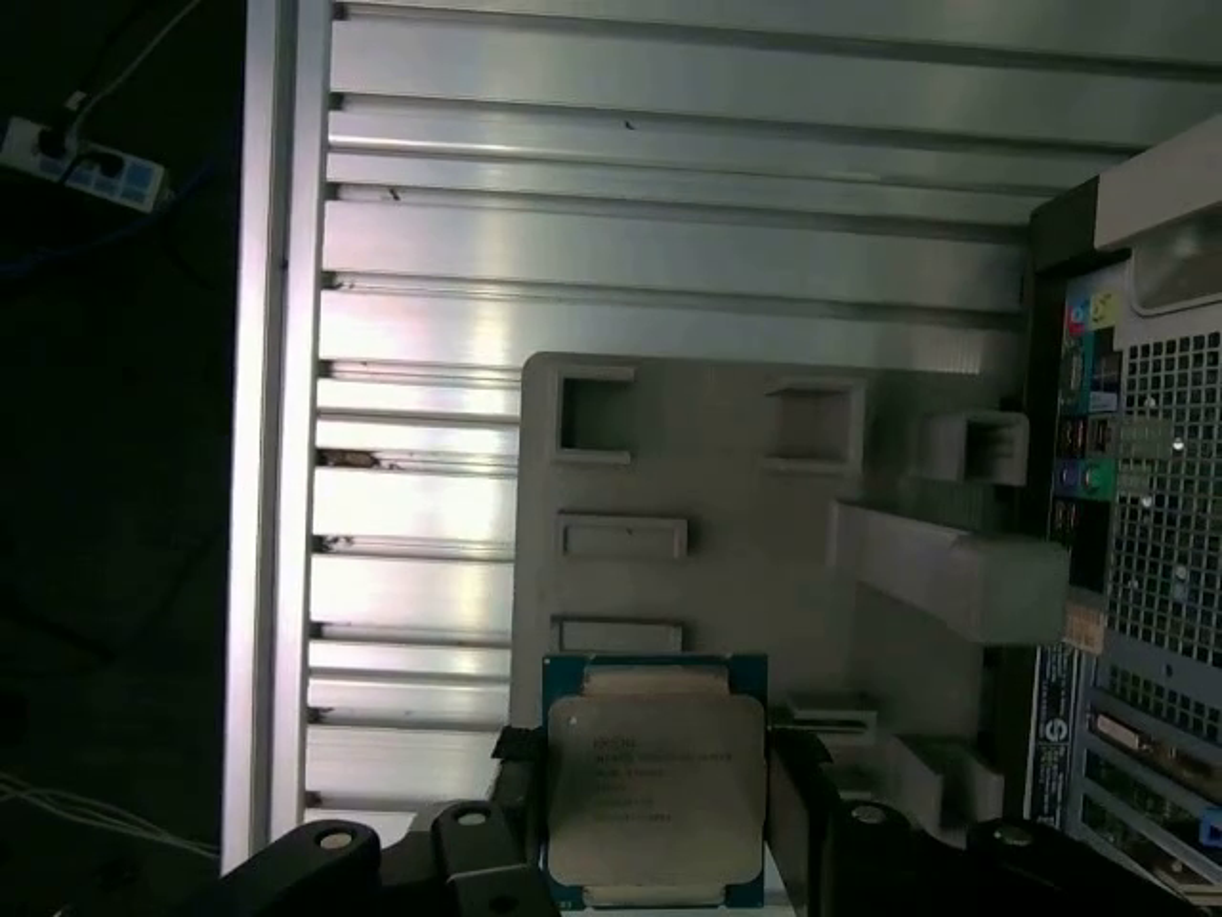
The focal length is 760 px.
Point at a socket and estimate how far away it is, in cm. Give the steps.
Position in the image: (138, 186)
Edge pixels: (75, 188), (89, 144)
Span in the image = sqrt((89 - 75)^2 + (188 - 144)^2) = 46 px
Physical span ≈ 6.5 cm
Depth = focal length * physical span / span in the image = 760 * 6.5 / 46 = 107.4 cm
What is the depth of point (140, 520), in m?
1.123
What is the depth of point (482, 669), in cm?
34.6
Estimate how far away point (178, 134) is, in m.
1.094
